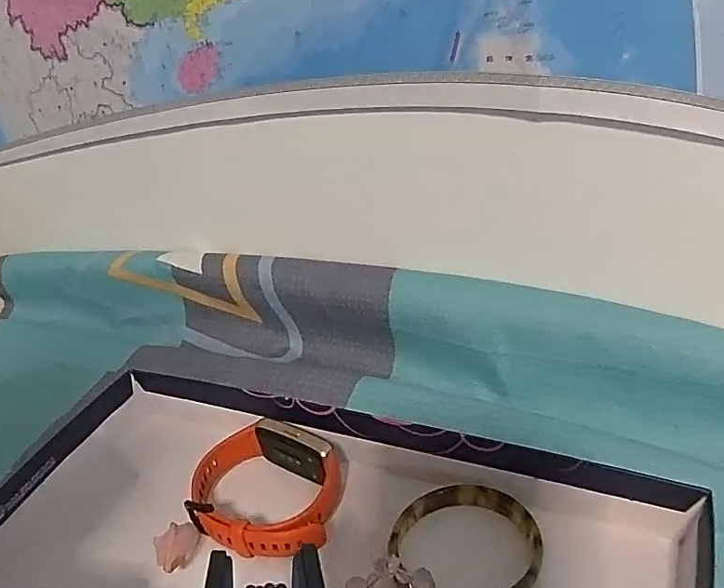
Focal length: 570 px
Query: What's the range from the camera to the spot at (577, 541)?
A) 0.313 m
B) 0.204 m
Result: B)
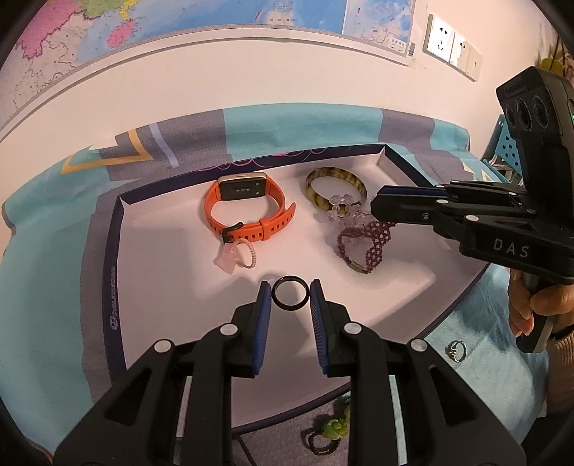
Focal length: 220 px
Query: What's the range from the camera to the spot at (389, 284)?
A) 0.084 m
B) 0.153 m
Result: B)
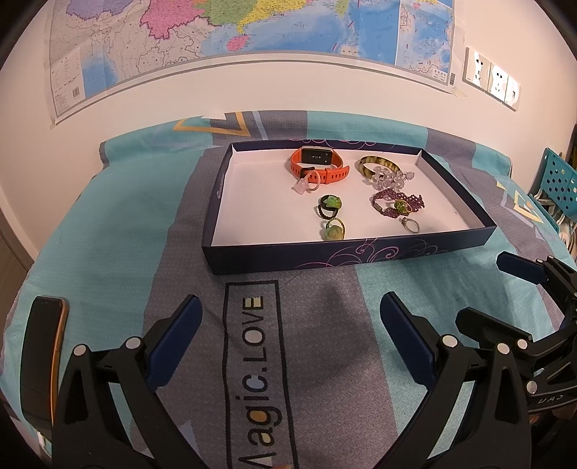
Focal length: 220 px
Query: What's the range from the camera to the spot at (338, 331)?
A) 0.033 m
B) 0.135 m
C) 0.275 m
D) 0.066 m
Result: B)
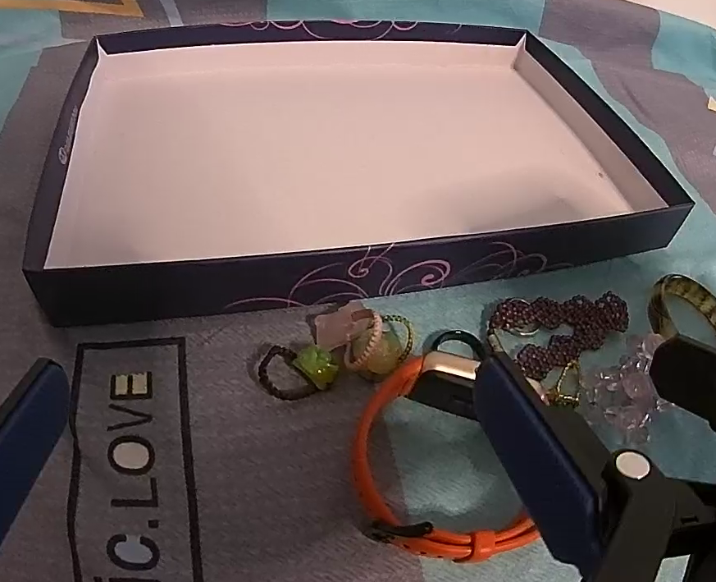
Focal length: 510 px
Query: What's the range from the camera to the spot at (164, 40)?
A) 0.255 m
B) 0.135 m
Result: A)
